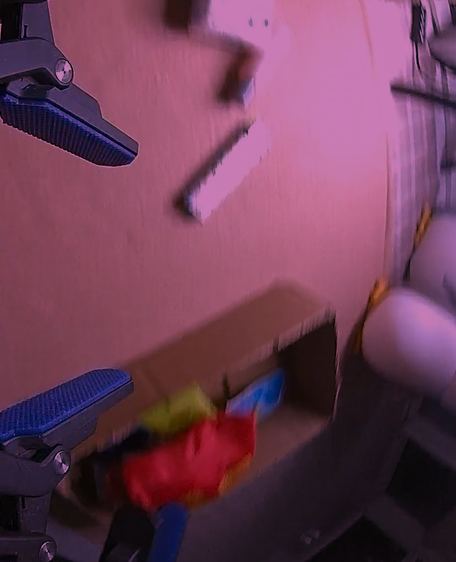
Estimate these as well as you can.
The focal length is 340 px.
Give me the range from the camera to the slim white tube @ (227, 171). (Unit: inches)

approximately 10.0 in

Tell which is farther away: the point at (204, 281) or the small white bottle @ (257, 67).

the point at (204, 281)

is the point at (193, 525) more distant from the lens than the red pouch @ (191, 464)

yes

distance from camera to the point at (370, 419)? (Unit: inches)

approximately 26.6 in

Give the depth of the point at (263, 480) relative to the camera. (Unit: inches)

approximately 20.4 in

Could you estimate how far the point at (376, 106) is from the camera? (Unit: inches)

approximately 12.9 in

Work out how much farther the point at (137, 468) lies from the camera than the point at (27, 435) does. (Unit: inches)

approximately 6.3 in

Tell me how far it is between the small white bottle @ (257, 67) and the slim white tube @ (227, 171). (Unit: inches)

approximately 3.4 in

